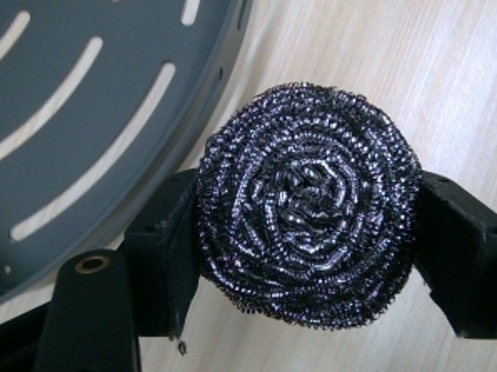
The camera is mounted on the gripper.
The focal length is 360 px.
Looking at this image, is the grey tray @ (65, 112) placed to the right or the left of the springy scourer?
Left
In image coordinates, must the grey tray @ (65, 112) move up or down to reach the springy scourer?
Down
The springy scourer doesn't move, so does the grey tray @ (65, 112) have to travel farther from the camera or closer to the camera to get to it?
Closer
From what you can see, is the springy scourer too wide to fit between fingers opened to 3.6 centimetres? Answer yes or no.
Yes
